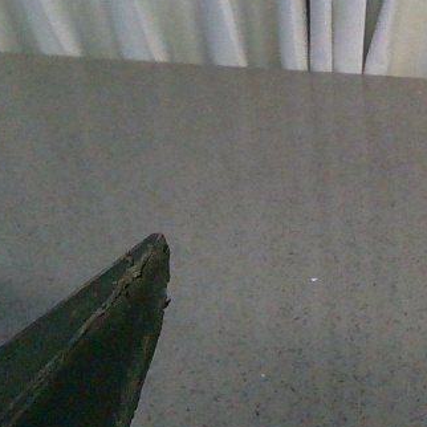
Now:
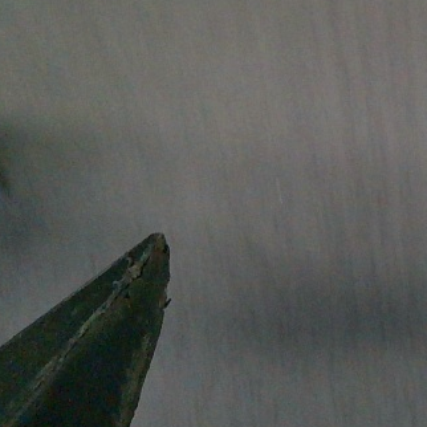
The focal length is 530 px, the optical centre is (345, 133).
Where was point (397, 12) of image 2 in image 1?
[383, 194]
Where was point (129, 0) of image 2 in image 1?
[138, 169]
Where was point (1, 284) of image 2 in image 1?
out of view
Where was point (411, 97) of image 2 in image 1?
[395, 274]
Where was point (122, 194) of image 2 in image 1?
hidden
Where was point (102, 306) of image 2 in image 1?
on the gripper
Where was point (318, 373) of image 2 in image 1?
out of view
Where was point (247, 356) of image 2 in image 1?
out of view
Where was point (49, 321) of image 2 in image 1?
on the gripper
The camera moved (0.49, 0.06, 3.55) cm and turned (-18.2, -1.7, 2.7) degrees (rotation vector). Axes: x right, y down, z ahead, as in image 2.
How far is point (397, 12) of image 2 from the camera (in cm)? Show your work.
In image 1: (383, 194)
Lens distortion: small
Corrected for the turn = (383, 194) rotated by (18.2, 1.7, -2.7) degrees = (398, 22)
Parallax in y = 22 - 12 = 10 px
Pixels from centre = 22 - 133 = -111 px
Depth = (focal length * move down - pixels from centre * move ahead) / parallax = (530 * 0.06 - (-111) * 3.55) / 10 = (31.8 - (-394.05)) / 10 = 425.85 / 10 = 42.6 cm
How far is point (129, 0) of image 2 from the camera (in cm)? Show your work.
In image 1: (138, 169)
Lens distortion: small
Corrected for the turn = (138, 169) rotated by (18.2, 1.7, -2.7) degrees = (149, 8)
Parallax in x = 149 - 129 = 20 px
Pixels from centre = 149 - 345 = -196 px
Depth = (focal length * move right - pixels from centre * move ahead) / parallax = (530 * 0.49 - (-196) * 3.55) / 20 = (259.7 - (-695.8)) / 20 = 955.5 / 20 = 47.8 cm
